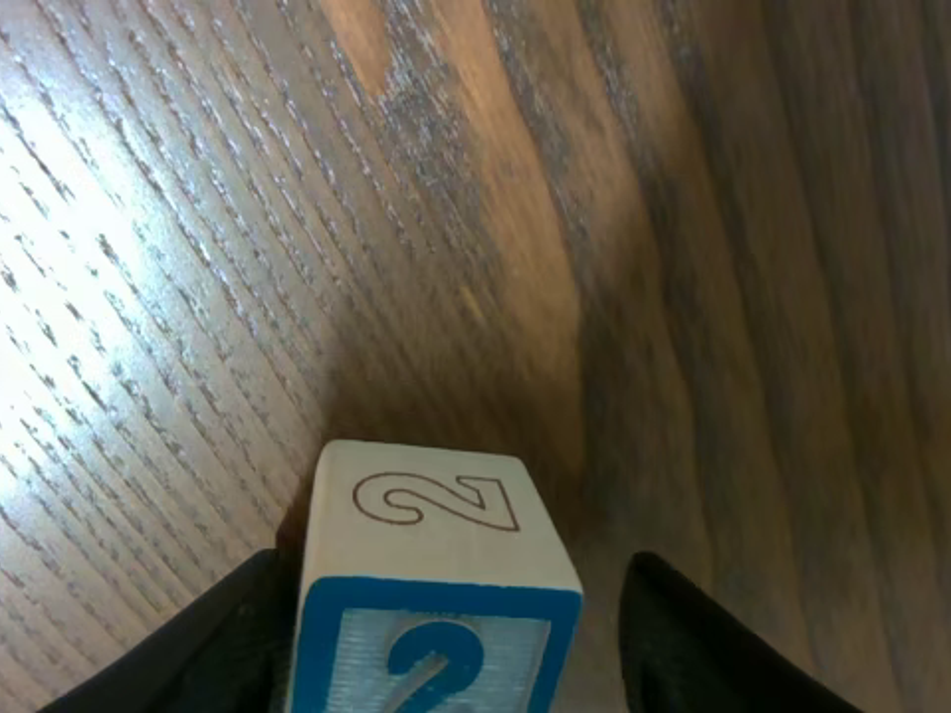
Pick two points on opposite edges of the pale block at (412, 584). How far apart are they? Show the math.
Real size ≈ 3.0 cm
Opposite edges: (303, 574), (581, 601)
Size in the image = √((581 − 303)² + (601 − 574)²) = 279 px
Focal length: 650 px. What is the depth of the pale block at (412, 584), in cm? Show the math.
Depth = focal length × real size / size in the image = 650 × 3.0 / 279 = 7.0 cm
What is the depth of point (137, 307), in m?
0.082
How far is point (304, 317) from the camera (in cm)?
8.5
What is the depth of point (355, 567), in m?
0.066
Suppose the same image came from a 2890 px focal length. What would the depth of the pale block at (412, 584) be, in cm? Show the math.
Depth = focal length × real size / size in the image = 2890 × 3.0 / 279 = 31.1 cm
